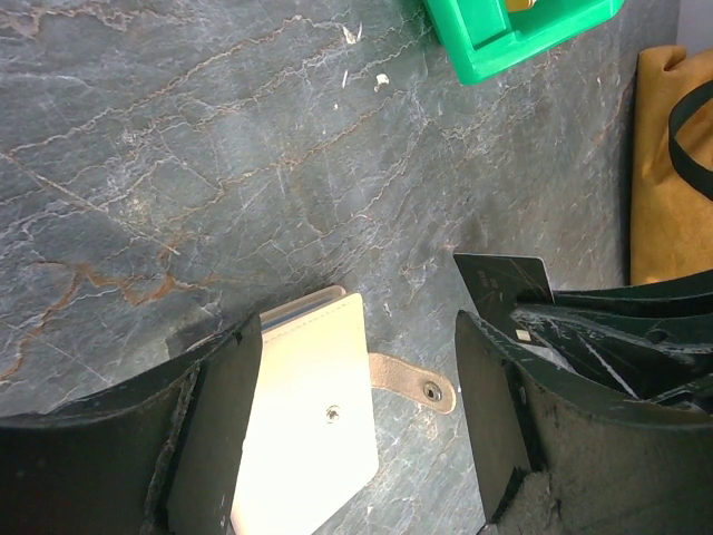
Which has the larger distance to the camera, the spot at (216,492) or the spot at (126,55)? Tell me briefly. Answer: the spot at (126,55)
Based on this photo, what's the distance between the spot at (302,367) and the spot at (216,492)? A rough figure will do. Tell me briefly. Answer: Approximately 8 centimeters.
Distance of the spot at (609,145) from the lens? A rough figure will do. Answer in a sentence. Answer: The camera is 42 centimeters from the spot at (609,145).
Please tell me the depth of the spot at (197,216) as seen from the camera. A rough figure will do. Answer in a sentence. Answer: The depth is 16 centimeters.
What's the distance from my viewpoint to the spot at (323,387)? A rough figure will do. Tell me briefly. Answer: Looks like 19 centimeters.
